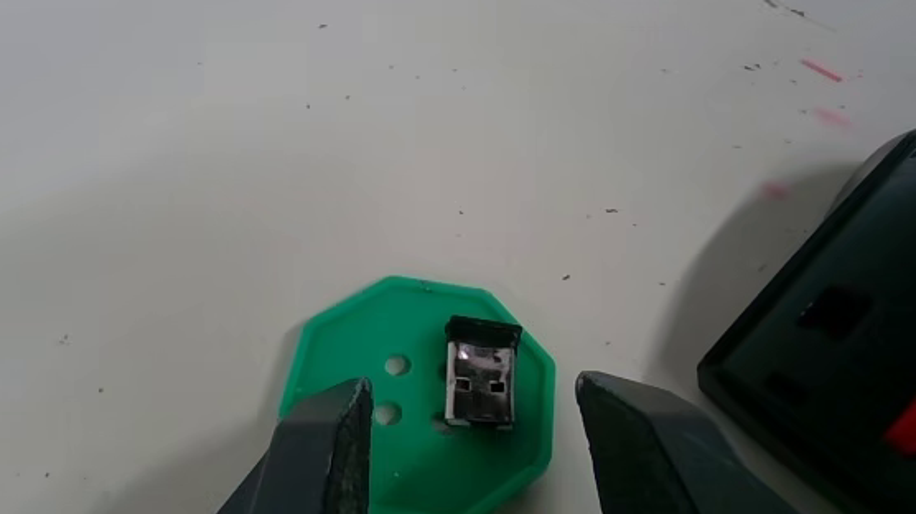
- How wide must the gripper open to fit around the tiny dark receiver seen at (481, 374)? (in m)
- 0.012 meters
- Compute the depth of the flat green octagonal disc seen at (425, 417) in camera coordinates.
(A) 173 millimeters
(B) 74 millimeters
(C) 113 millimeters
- C
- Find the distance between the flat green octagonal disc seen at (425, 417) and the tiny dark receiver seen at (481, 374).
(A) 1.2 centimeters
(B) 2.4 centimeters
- A
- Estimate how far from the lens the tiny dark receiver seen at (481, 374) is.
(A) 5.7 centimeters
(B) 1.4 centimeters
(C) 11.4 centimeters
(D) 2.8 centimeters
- C
